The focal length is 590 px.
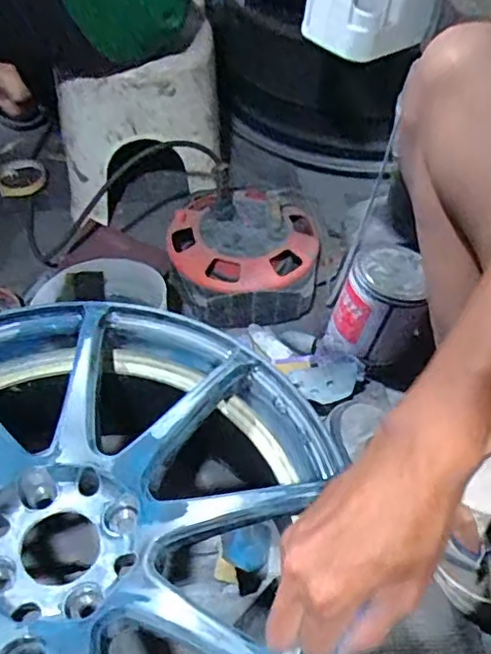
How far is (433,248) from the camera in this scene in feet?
1.692

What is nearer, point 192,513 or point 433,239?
point 192,513

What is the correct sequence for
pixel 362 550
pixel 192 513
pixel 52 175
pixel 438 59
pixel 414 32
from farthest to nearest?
pixel 52 175
pixel 414 32
pixel 438 59
pixel 192 513
pixel 362 550

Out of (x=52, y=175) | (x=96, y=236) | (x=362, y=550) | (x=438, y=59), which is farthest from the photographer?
(x=52, y=175)

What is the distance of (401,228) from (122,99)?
1.294ft

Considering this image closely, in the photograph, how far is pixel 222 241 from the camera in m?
0.798

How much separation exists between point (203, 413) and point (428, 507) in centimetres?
22.7

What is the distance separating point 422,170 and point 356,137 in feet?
1.887

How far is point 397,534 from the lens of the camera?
29.4cm

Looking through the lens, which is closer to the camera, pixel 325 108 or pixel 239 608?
pixel 239 608

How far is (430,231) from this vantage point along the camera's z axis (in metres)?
0.517

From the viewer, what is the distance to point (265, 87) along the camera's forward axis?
1014 mm

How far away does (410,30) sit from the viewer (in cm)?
68.5

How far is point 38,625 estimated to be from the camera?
37.2cm

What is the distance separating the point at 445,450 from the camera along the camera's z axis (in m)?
0.301

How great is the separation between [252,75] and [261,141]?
101 mm

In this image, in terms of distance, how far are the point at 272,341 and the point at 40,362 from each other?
32.1 cm

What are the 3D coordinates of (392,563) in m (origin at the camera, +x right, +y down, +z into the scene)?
(0.076, 0.122, 0.291)

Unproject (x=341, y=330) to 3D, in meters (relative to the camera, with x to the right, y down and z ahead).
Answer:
(0.123, 0.008, 0.771)

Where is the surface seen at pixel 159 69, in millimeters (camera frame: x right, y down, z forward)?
(-108, -313, 792)

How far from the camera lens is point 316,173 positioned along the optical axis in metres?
1.042

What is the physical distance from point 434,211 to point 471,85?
0.092m

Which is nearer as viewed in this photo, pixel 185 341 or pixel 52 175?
pixel 185 341
